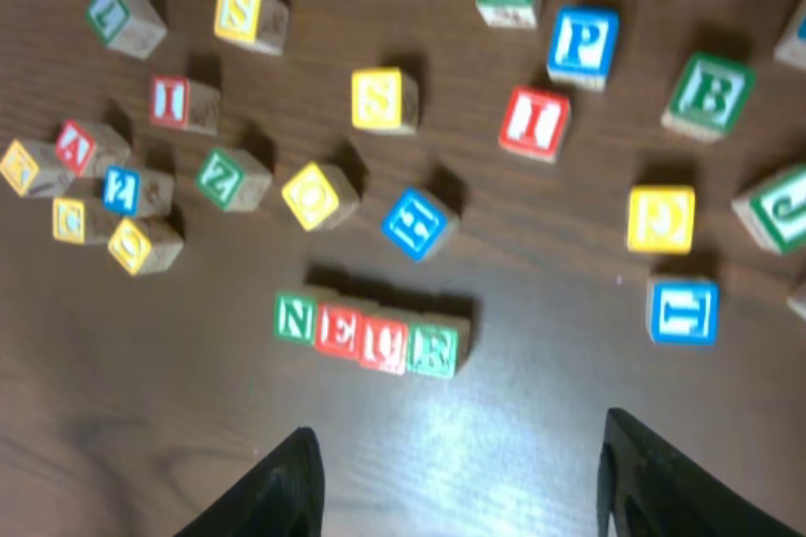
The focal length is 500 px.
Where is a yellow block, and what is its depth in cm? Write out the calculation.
Pixel: (661, 202)
Endpoints: (660, 187), (660, 252)
Size in the image = 252 - 187 = 65 px
Actual size: about 3.2 cm
Depth = focal length * actual size / size in the image = 500 * 3.2 / 65 = 24.6 cm
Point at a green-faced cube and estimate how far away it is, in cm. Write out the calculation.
Pixel: (717, 84)
Endpoints: (678, 83), (740, 113)
Size in the image = sqrt((740 - 678)^2 + (113 - 83)^2) = 69 px
Actual size: about 3.2 cm
Depth = focal length * actual size / size in the image = 500 * 3.2 / 69 = 23.2 cm
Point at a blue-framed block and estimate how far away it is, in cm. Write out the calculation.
Pixel: (683, 300)
Endpoints: (649, 313), (717, 313)
Size in the image = 717 - 649 = 68 px
Actual size: about 3.2 cm
Depth = focal length * actual size / size in the image = 500 * 3.2 / 68 = 23.5 cm
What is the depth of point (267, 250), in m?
0.350
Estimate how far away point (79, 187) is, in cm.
39.1
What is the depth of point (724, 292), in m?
0.273
